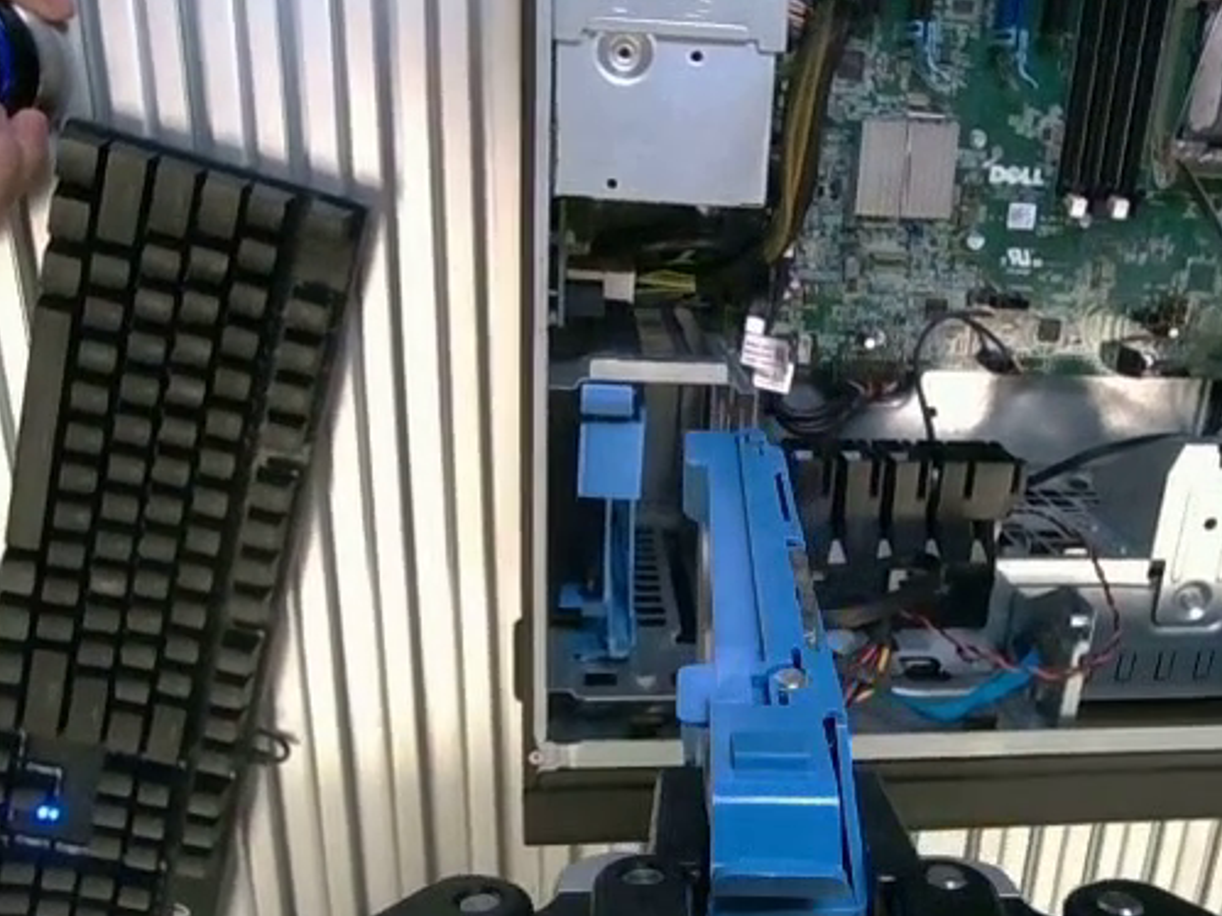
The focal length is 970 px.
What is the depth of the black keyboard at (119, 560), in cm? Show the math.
Real size ≈ 12.2 cm
Edge pixels: (9, 542), (279, 588)
Size in pixels = √((279 − 9)² + (588 − 542)²) = 274 px
Depth = focal length × real size / size in pixels = 970 × 12.2 / 274 = 43.2 cm
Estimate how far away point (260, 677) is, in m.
0.483
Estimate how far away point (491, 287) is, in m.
0.464
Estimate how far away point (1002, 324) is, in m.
0.472
